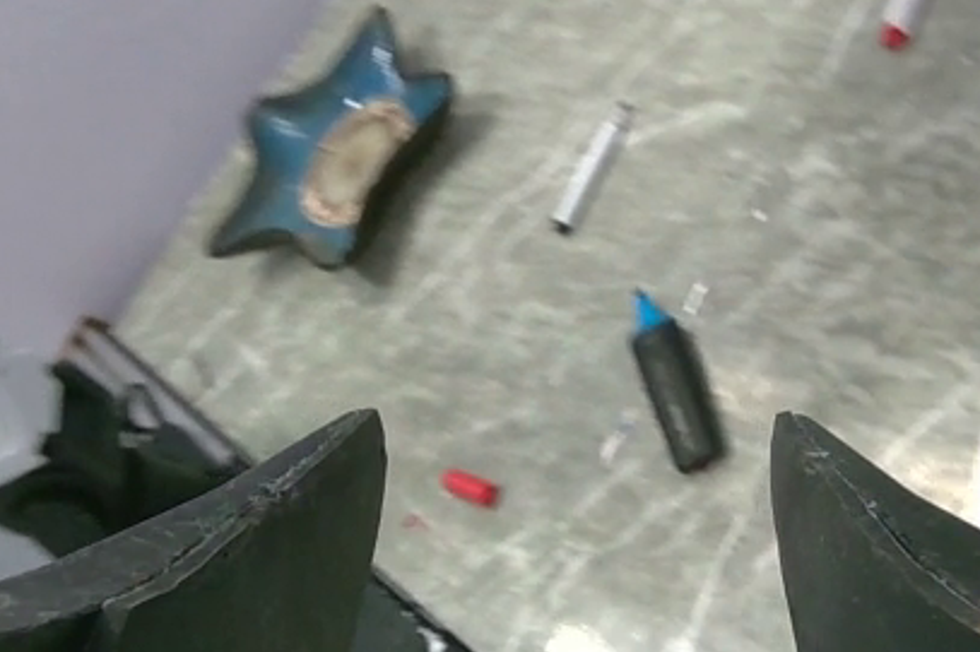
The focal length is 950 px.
Q: So in this frame, is the red cap at (468, 487) off to the right or the left of the gripper?
A: Left
Q: Determine whether a 30 cm forward translation of the gripper moves the fingertips beyond the point level with the red cap at (468, 487). Write 1 for yes and 0 for no.
A: 1
